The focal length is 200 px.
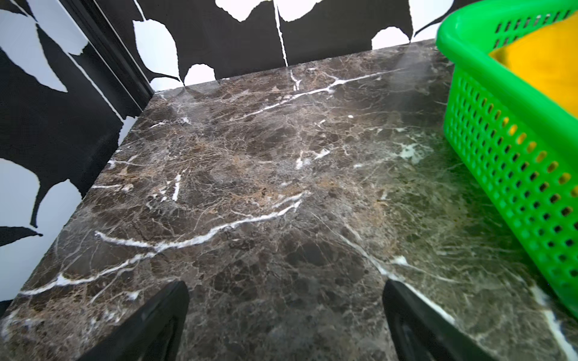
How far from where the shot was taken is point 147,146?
304mm

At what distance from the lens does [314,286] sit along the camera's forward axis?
0.501 feet

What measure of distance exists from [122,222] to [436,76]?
437mm

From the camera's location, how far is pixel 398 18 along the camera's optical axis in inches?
13.15

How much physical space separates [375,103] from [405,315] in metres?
0.25

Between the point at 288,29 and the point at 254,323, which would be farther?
the point at 288,29

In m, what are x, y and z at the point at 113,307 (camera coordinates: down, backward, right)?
(0.103, -0.168, -0.142)

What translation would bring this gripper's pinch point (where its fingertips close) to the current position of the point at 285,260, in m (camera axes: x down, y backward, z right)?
(0.015, -0.073, 0.000)

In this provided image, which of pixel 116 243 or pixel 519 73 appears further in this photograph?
pixel 116 243

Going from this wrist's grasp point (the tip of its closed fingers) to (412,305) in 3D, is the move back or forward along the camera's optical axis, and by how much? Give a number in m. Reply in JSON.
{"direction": "back", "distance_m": 0.018}

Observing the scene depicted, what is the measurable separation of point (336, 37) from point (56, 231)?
1.575ft

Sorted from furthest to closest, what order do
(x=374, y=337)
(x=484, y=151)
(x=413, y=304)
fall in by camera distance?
(x=484, y=151) > (x=374, y=337) > (x=413, y=304)

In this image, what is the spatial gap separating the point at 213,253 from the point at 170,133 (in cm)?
21.5

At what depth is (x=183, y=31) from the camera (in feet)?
1.15

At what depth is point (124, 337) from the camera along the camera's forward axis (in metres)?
0.06

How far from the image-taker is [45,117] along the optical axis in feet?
0.89

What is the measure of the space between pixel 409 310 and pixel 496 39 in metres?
0.24

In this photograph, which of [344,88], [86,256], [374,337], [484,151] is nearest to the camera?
[374,337]

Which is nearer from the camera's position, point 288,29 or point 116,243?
point 116,243

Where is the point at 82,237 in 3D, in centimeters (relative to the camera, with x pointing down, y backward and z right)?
(6.3, -22.0, -22.1)

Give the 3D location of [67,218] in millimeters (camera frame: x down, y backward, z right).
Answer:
(51, -260, -282)

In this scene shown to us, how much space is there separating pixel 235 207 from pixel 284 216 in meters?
0.05

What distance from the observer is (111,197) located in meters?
0.25

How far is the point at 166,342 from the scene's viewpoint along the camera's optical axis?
8.0 centimetres

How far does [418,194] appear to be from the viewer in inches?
7.22

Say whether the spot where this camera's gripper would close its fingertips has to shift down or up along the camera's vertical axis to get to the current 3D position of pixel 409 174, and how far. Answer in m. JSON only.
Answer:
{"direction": "up", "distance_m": 0.052}

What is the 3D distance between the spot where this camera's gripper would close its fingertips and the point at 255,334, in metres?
0.07
